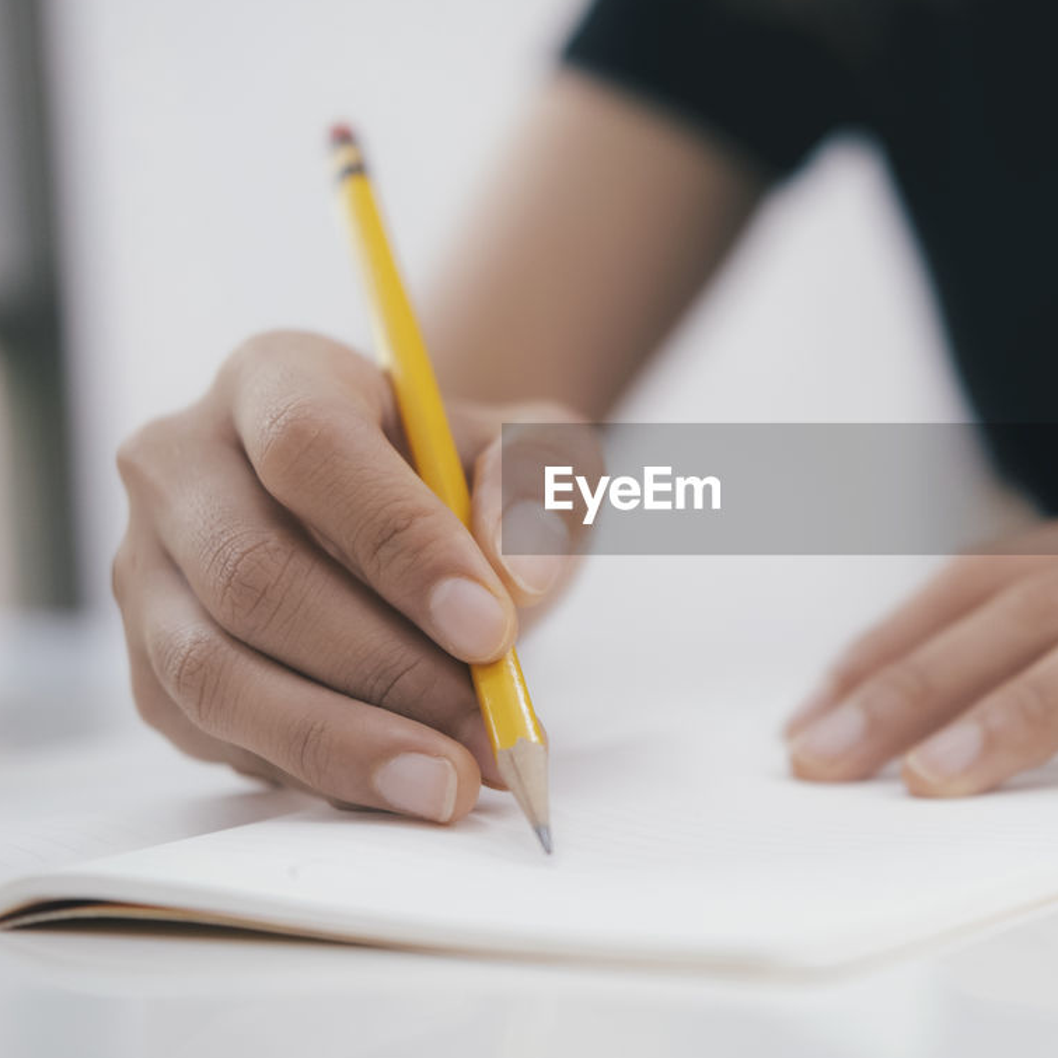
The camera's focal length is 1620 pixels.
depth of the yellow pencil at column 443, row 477 around 33.0 centimeters
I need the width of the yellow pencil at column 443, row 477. around 0.8 centimeters
